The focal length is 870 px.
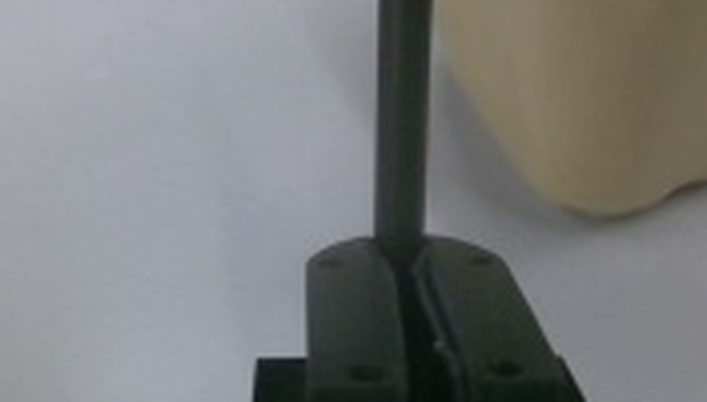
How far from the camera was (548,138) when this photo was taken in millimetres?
191

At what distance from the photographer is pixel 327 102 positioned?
0.246 m

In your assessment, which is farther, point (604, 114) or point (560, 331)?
point (560, 331)

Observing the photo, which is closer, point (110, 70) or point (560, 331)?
point (560, 331)

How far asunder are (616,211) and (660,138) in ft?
0.088

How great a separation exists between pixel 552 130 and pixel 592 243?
3.7 centimetres

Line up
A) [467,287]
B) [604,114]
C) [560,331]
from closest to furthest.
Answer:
[467,287], [604,114], [560,331]

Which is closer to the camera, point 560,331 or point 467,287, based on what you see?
point 467,287

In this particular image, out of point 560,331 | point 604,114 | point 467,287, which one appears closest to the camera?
point 467,287

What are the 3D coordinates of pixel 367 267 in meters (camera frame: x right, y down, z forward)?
(0.001, 0.007, 0.089)

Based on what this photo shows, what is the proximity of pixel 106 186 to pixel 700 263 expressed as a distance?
6.03 inches

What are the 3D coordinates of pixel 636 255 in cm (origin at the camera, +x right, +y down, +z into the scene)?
(6.7, 1.3, 20.9)

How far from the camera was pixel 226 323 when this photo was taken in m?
0.210

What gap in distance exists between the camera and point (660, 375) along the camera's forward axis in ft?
0.626

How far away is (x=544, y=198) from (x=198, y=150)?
94 mm

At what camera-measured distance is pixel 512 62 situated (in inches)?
7.49

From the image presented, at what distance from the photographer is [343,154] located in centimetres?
23.5

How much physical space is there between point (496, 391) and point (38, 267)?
0.587 ft

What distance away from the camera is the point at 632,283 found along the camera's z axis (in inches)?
8.06

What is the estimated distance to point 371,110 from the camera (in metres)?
0.243

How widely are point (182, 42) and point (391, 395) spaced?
0.209 metres

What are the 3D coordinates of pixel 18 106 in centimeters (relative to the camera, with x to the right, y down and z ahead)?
(-10.0, -2.8, 25.8)

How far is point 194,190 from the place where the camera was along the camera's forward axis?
0.234 m
